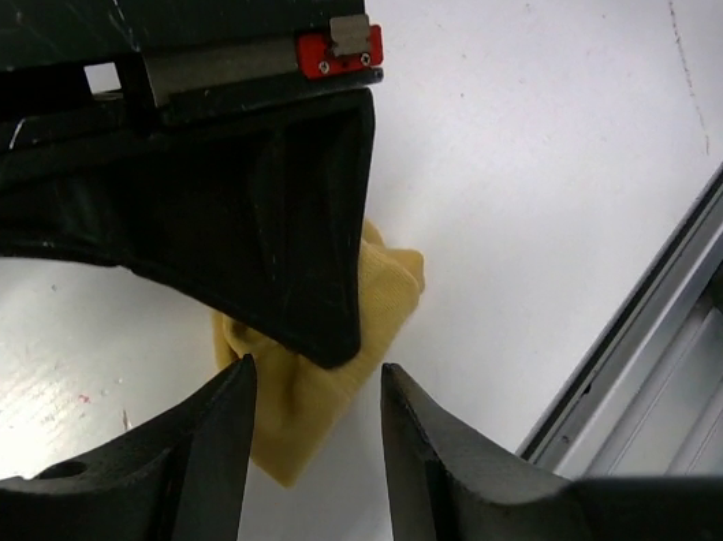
1. Would sliding the mustard-tan sock located at x=299, y=421 rightward in the image start closing the horizontal gap to the aluminium rail located at x=674, y=366?
Yes.
2. Were the aluminium rail located at x=674, y=366 swapped with the mustard-tan sock located at x=299, y=421, would the aluminium rail located at x=674, y=366 move toward the right side of the frame?
No.
